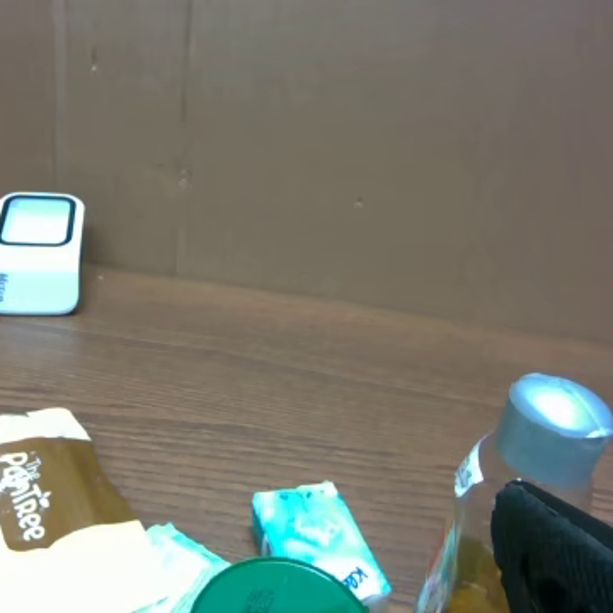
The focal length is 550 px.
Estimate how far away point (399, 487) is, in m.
0.361
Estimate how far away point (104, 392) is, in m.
0.431
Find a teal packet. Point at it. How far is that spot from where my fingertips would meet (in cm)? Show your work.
Where the fingertips would meet: at (227, 507), depth ≈ 9.5 cm
Teal packet: at (307, 530), depth ≈ 29.1 cm
Ahead = object depth - fingertip depth = 29.1 - 9.5 = 19.6 cm
Right of the fingertips ≈ 4.2 cm
Down from the fingertips ≈ 8.5 cm
Straight-line distance = sqrt(ahead^2 + right^2 + down^2) = sqrt(19.6^2 + 4.2^2 + 8.5^2) = 21.8 cm
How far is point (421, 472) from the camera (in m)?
0.377
